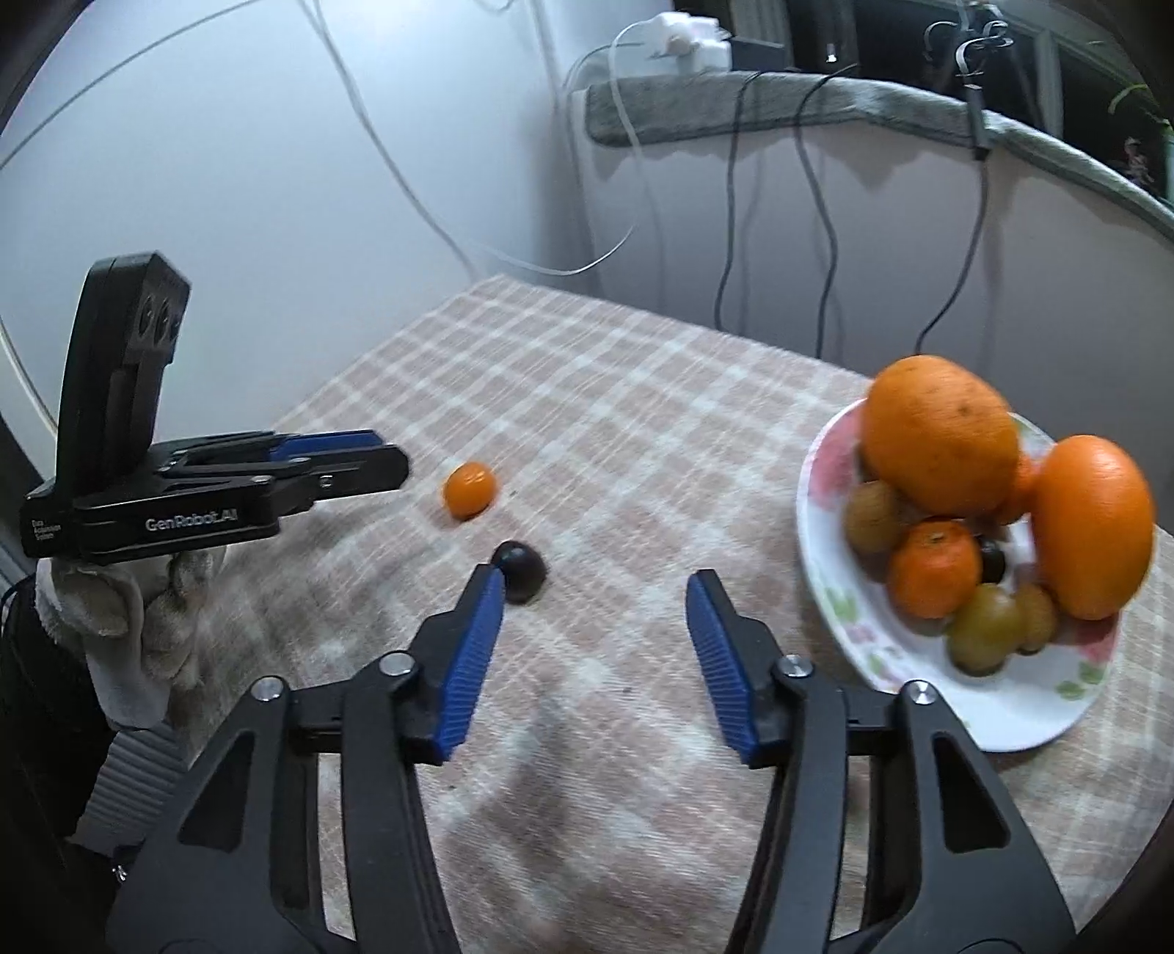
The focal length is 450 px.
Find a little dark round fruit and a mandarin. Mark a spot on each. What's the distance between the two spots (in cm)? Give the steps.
Little dark round fruit: pixel (519, 571), depth: about 17.6 cm
Mandarin: pixel (934, 569), depth: about 12.0 cm
Gap in the image plane: about 14.8 cm
Depth gap = 17.6 - 12.0 = 5.6 cm
Distance = sqrt(gap in the image plane^2 + depth gap^2) = sqrt(14.8^2 + 5.6^2) = 15.8 cm
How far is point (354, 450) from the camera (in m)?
0.16
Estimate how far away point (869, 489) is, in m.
0.14
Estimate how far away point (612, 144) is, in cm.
41.3
